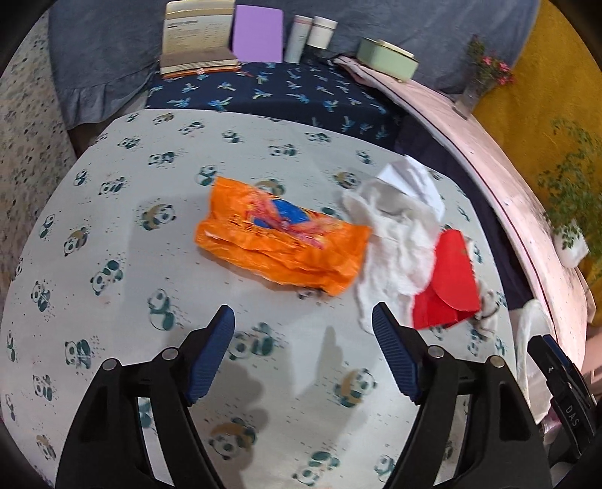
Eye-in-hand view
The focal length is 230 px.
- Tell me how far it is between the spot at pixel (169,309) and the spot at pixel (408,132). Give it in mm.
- roughly 784 mm
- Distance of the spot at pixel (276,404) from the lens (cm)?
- roughly 13.5 cm
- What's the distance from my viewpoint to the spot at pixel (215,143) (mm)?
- roughly 259 mm
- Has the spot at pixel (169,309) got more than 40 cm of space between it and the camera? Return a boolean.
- false
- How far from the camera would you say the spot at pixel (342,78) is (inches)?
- roughly 25.5 in
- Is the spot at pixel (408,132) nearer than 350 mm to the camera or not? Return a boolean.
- false
